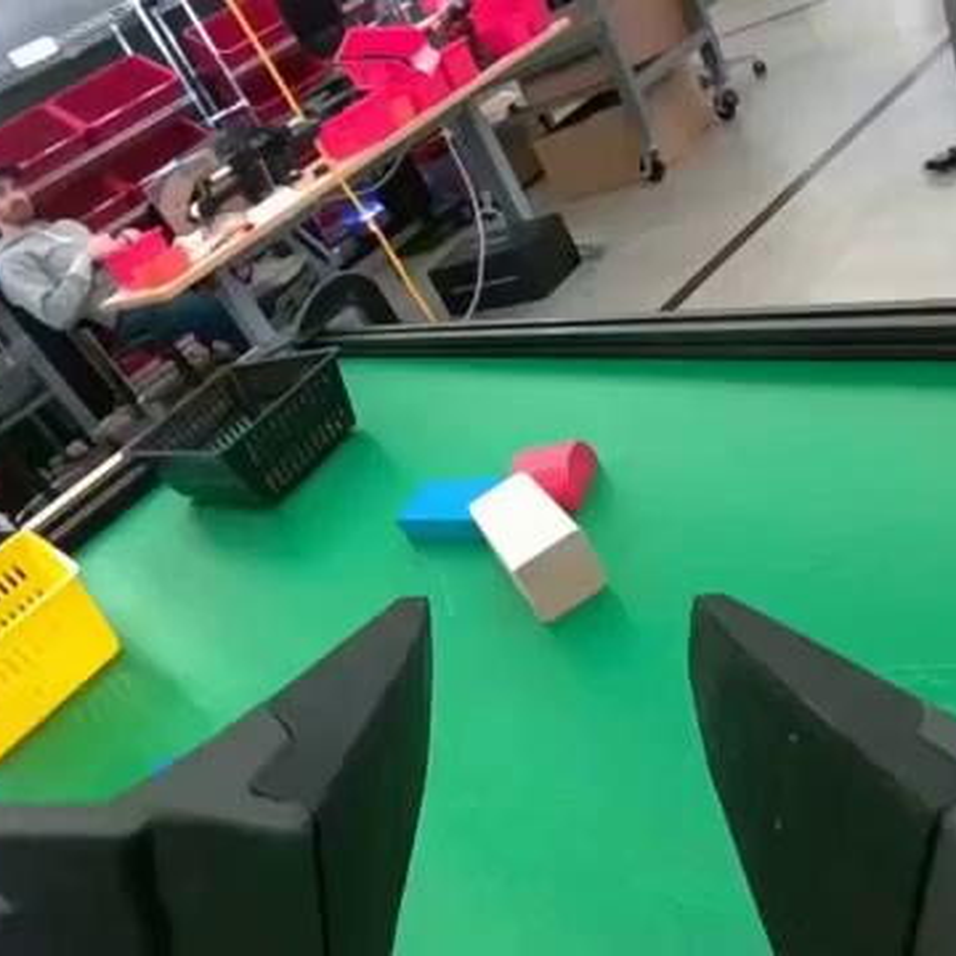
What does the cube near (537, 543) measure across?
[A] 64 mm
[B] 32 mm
B
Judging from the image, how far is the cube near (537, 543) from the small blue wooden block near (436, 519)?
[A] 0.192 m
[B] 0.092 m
B
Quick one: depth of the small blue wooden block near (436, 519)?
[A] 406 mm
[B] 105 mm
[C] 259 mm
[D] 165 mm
A
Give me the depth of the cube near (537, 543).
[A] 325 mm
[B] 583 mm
A
